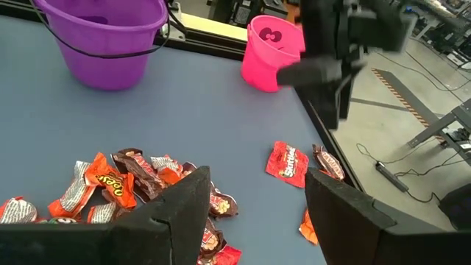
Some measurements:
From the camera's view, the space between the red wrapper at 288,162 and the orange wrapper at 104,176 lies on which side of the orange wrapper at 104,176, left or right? right
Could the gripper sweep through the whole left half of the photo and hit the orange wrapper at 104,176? yes
